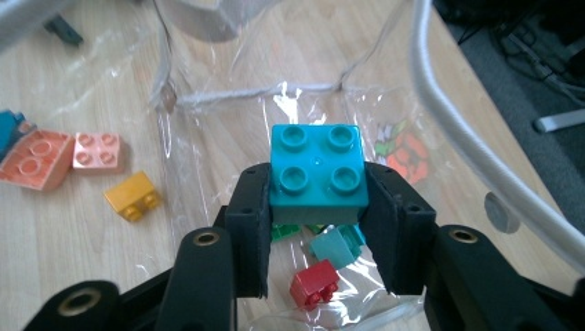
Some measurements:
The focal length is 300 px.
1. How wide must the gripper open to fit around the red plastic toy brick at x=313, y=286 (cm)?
Just about 2.6 centimetres.
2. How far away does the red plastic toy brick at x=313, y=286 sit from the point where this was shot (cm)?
Roughly 22.8 centimetres.
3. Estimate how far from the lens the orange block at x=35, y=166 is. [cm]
22.4 centimetres.
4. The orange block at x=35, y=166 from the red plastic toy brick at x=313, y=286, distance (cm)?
I'd say 22.8 centimetres.
